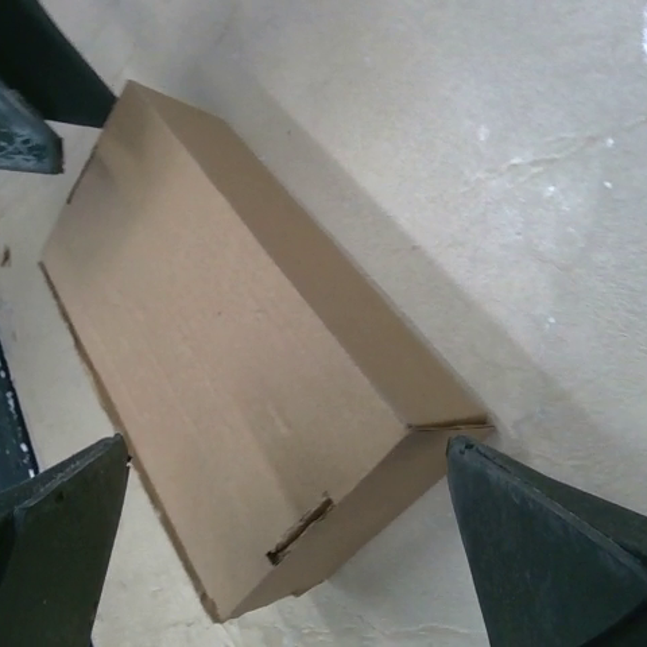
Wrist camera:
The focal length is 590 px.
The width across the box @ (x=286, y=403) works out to 10.2 centimetres.
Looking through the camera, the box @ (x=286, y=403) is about 16.7 centimetres away.
